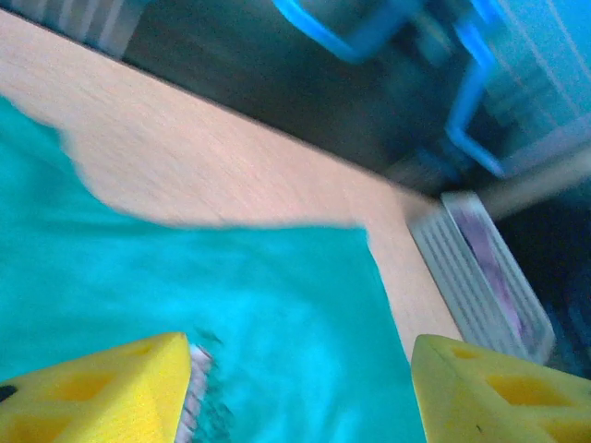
**I'm aiming for the teal cloth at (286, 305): left or right from here?**
left

**In the approach direction, what's the distance between the fingertips and the teal cloth? No need to be exact.**
0.23 m

